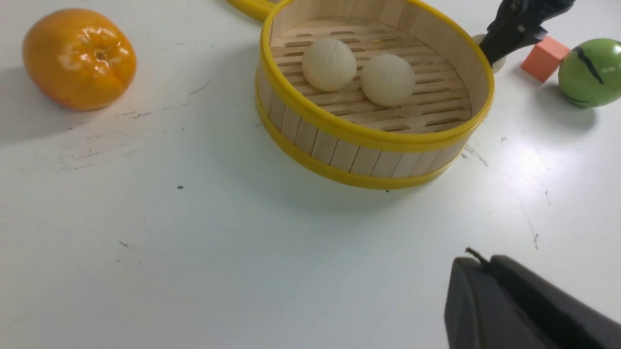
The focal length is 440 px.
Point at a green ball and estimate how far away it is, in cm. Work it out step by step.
Location: (589, 71)
Opposite edges: (589, 40), (589, 106)
Size in pixels = 106 − 40 = 66 px
True size ≈ 7.3 cm
Distance from the camera = focal length × true size ÷ size in pixels = 440 × 7.3 ÷ 66 = 48.7 cm
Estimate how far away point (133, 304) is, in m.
0.294
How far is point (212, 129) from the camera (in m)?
0.397
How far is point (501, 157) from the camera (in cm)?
45.6
